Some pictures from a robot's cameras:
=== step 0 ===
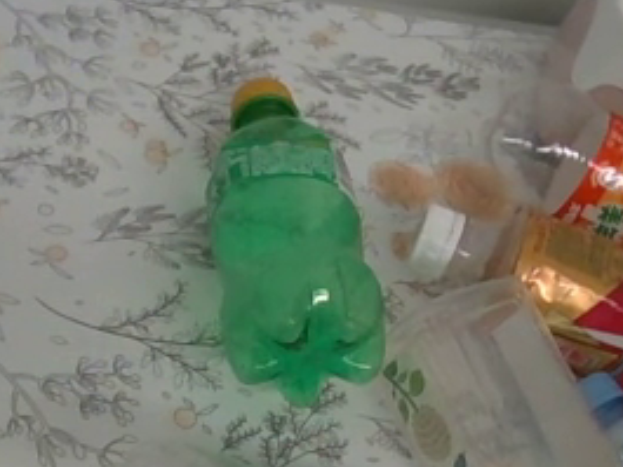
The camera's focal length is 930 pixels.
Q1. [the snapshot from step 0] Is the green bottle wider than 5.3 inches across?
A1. No.

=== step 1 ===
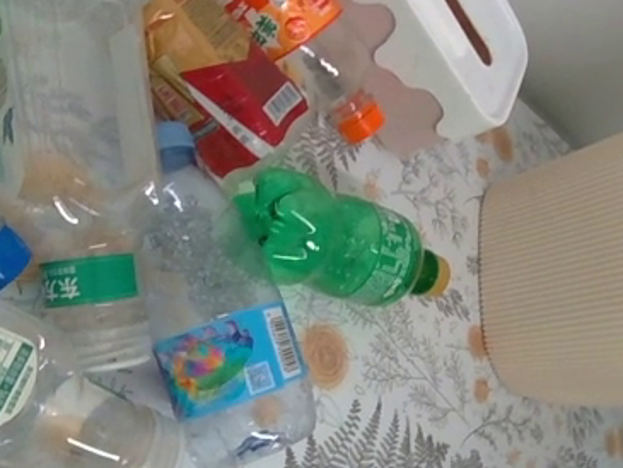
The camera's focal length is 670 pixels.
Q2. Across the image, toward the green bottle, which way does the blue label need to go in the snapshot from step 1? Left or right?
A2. Right.

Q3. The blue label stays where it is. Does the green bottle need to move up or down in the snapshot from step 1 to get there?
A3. Down.

